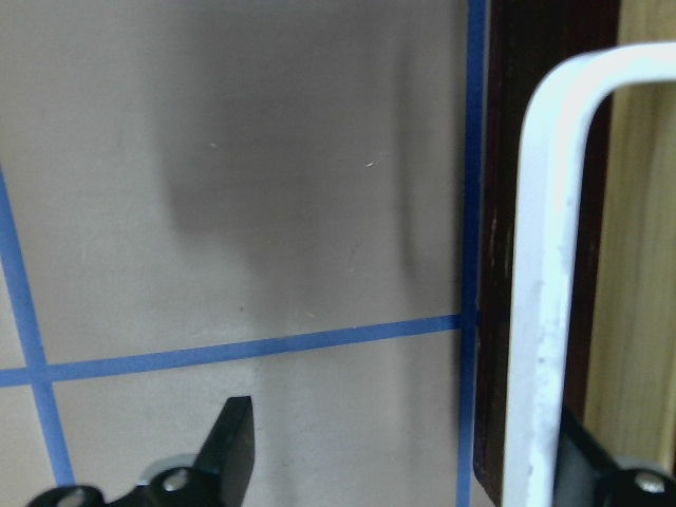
From the wrist camera, does the white handle at (543,265) show up left or right of the gripper?
A) left B) right
B)
